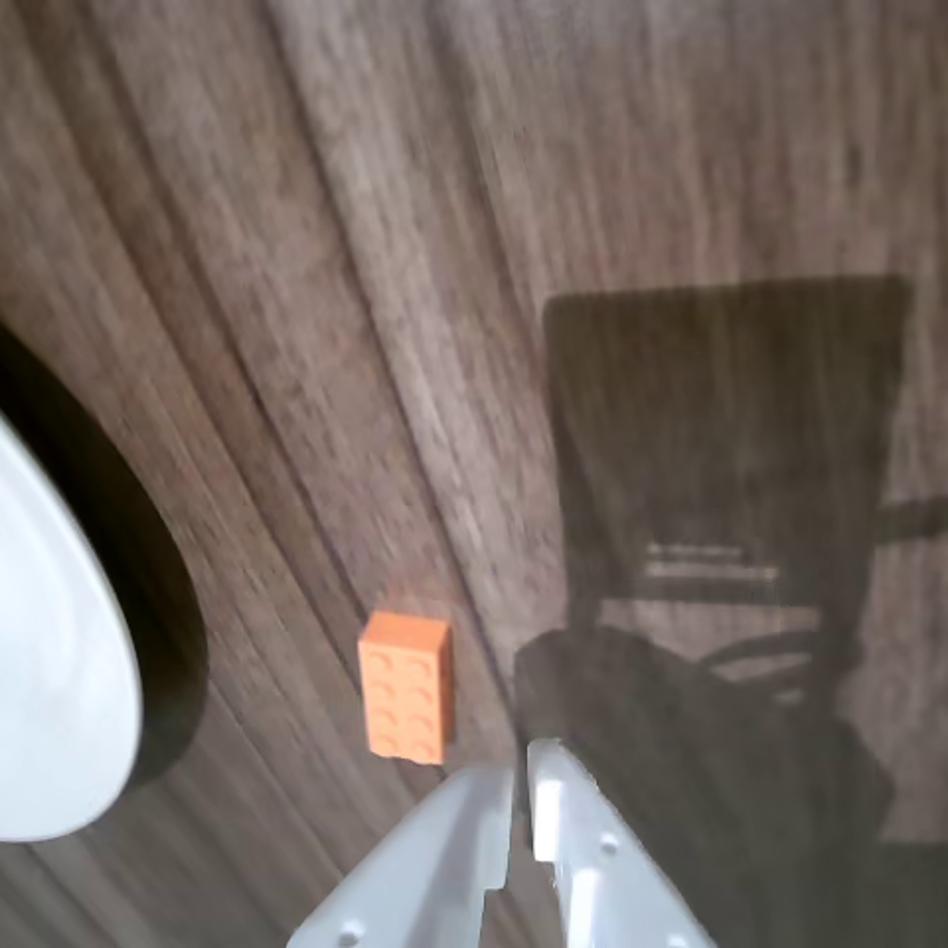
<question>Looking at the block @ (405, 682), how wide is it?</question>
<answer>0.020 m</answer>
<question>What depth does the camera see the block @ (405, 682) at?
[A] 0.154 m
[B] 0.050 m
[C] 0.029 m
[D] 0.088 m</question>
<answer>A</answer>
